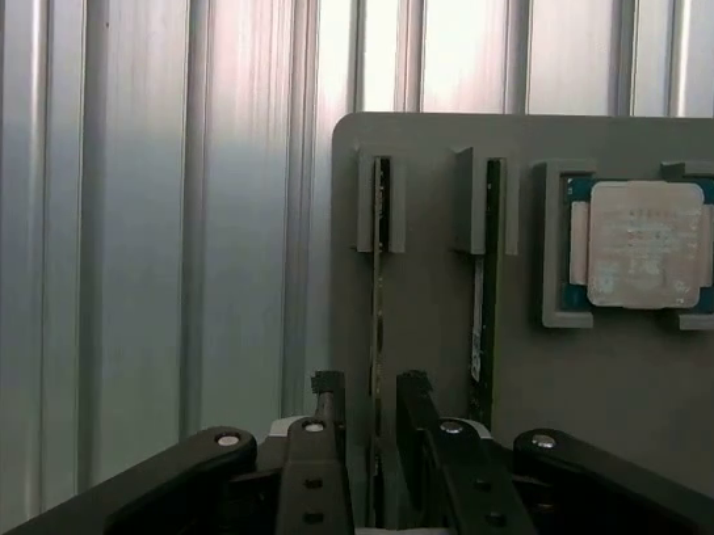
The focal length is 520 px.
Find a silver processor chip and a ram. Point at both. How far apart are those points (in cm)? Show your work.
Silver processor chip: at (643, 243), depth ≈ 17.3 cm
Ram: at (377, 287), depth ≈ 16.8 cm
Gap in the image plane ≈ 9.2 cm
Depth gap = 17.3 − 16.8 = 0.5 cm
Straight-line distance = √(gap in the image plane² + depth gap²) = √(9.2² + 0.5²) = 9.2 cm
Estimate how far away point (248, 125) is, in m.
0.197
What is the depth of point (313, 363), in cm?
19.6
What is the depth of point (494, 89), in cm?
19.4
